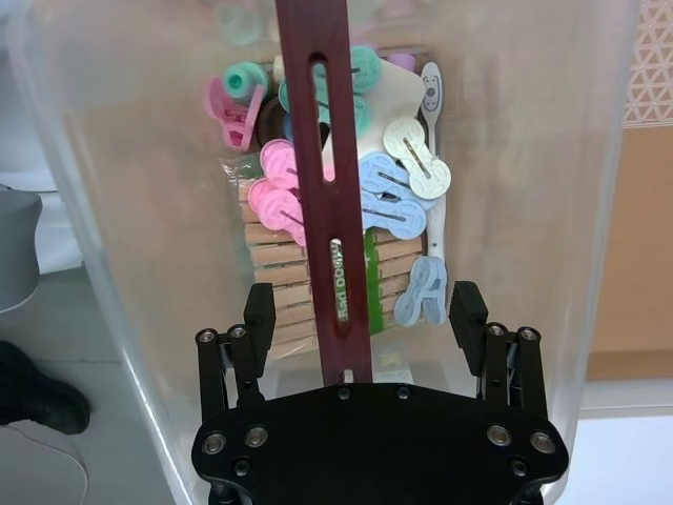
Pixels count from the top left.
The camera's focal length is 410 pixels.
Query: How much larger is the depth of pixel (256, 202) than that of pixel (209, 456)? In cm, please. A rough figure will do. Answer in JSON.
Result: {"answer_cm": 15}
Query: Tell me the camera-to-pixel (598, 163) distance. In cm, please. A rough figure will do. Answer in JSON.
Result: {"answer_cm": 30}
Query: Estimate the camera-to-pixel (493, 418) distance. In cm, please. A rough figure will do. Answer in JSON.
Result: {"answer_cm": 12}
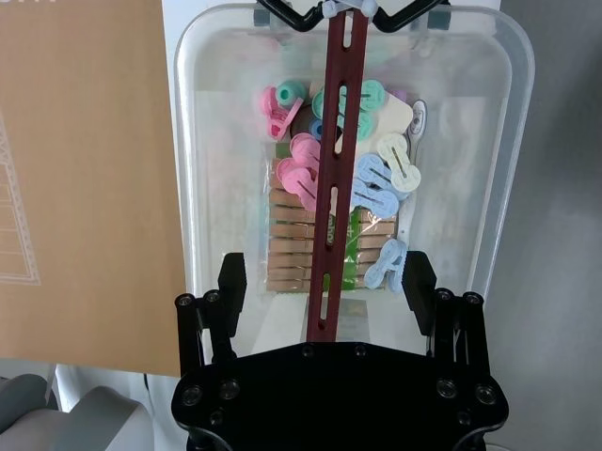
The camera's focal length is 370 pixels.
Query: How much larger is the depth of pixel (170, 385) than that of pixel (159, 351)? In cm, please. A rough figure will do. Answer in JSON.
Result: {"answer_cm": 21}
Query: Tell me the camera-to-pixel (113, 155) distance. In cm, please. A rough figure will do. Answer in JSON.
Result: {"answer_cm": 44}
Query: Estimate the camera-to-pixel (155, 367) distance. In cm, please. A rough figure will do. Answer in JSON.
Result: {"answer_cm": 53}
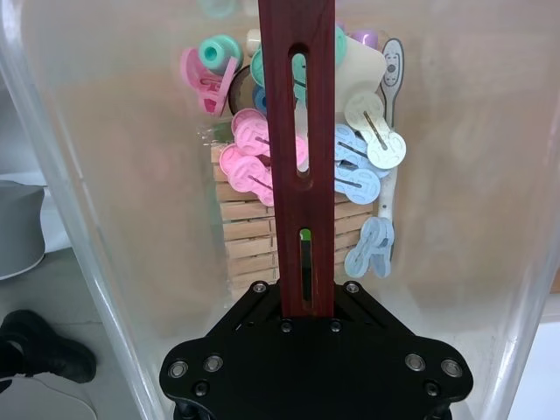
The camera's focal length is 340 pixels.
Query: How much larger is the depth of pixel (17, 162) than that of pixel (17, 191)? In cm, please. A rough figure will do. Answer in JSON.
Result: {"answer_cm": 11}
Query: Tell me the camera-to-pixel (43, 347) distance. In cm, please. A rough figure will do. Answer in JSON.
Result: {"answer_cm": 100}
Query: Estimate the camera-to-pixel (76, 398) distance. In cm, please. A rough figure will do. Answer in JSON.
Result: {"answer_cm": 109}
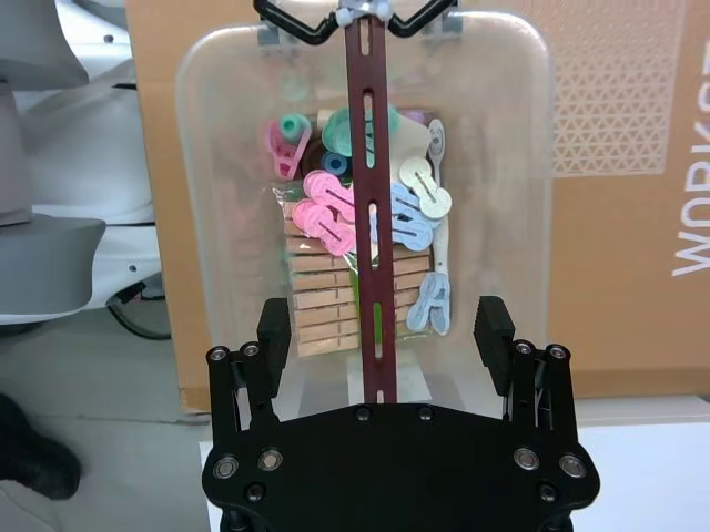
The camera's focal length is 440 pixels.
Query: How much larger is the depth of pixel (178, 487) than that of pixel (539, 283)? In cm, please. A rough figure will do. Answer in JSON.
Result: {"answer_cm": 79}
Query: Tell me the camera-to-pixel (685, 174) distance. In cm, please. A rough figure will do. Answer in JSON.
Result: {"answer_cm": 39}
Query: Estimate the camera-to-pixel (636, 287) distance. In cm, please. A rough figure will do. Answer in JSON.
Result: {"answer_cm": 41}
